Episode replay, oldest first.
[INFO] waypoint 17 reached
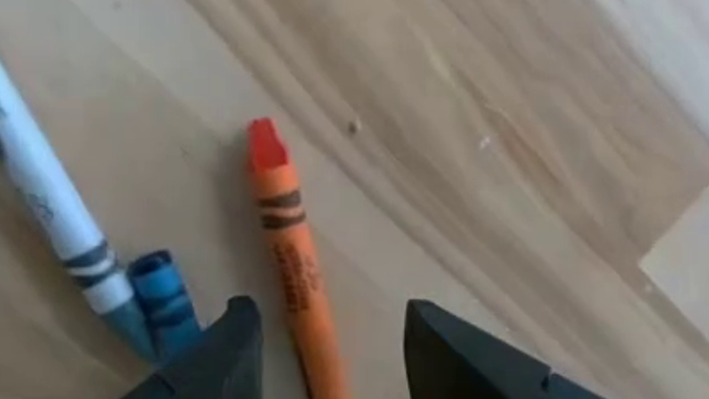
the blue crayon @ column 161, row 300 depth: 11 cm
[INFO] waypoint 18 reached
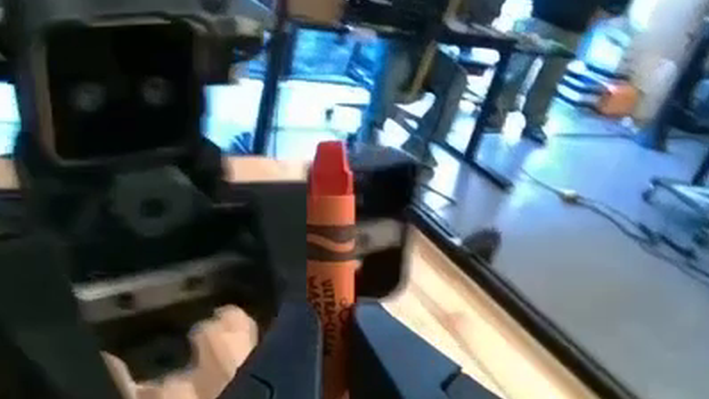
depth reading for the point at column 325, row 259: 10 cm
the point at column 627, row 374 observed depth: 215 cm
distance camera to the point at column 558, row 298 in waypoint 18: 250 cm
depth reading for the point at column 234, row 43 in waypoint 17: 11 cm
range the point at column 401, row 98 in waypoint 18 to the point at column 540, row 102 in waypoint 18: 140 cm
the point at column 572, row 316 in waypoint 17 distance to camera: 14 cm
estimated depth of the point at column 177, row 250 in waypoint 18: 17 cm
